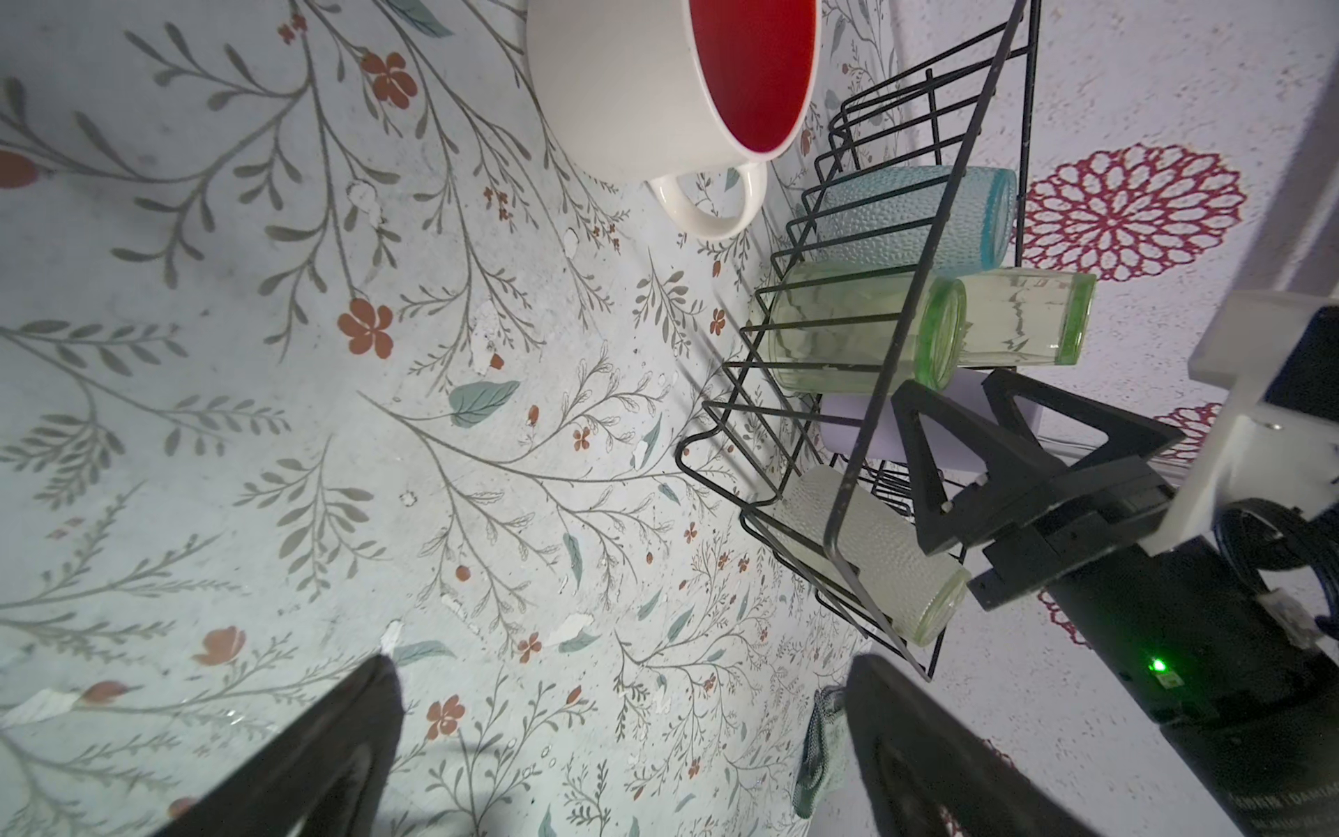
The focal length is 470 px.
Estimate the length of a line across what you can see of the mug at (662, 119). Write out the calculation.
Physical size ≈ 10.1 cm
Edge pixels: (546, 119), (803, 119)
Size in the image = 803 − 546 = 257 px
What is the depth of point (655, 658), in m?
0.324
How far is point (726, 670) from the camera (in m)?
0.407
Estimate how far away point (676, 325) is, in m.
0.276
